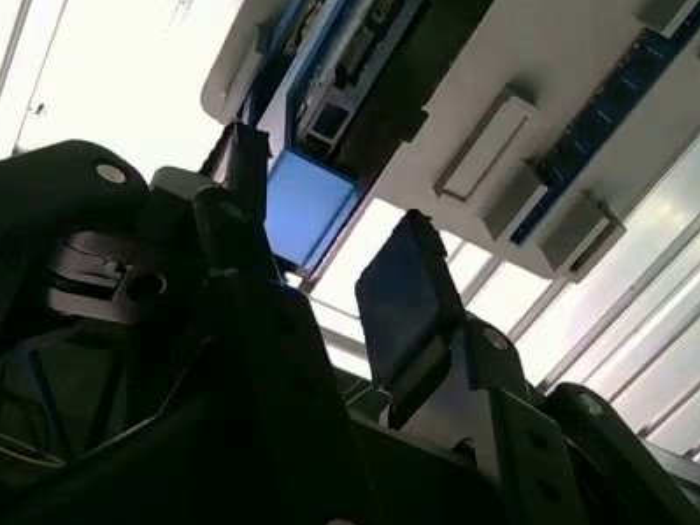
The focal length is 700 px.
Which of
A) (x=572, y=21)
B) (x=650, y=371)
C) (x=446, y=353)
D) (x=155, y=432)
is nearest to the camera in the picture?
(x=155, y=432)

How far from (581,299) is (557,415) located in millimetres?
284

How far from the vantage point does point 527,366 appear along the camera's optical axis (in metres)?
0.42

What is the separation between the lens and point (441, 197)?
1.081ft

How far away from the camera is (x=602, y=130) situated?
305 mm

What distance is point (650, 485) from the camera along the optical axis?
0.360ft

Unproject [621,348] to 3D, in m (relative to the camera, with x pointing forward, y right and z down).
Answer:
(0.415, 0.154, 0.049)

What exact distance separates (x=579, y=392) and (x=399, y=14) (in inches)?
3.32

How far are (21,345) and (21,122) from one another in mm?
252

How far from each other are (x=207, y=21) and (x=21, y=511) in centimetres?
26.7

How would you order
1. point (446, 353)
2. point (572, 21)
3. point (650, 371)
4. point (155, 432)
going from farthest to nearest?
point (650, 371) → point (572, 21) → point (446, 353) → point (155, 432)

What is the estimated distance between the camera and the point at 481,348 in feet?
0.40

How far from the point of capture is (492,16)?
29.5 centimetres

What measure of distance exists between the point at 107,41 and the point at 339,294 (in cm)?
17.4

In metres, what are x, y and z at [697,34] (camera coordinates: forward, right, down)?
(0.306, 0.146, -0.097)

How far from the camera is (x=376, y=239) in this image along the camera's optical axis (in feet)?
1.19

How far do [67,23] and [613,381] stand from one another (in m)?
0.35

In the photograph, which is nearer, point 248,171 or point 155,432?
point 155,432

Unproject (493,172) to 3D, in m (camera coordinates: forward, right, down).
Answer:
(0.327, 0.065, -0.041)

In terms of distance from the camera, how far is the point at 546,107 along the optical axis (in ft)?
1.05

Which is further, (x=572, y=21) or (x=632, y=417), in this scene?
(x=632, y=417)

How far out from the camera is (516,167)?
333 millimetres

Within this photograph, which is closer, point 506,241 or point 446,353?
point 446,353
